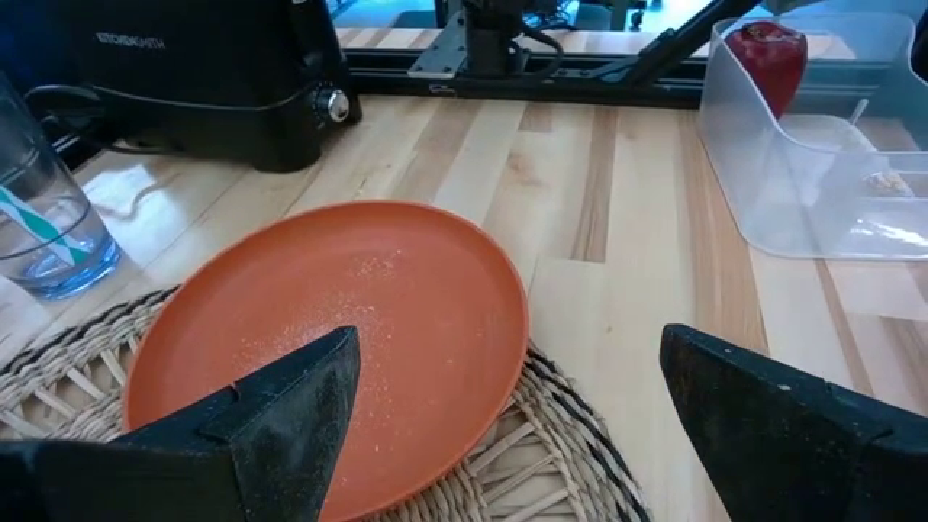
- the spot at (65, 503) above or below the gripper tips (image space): below
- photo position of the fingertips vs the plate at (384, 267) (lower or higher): lower
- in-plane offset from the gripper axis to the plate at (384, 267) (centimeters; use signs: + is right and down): [-6, 5]
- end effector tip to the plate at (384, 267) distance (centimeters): 19
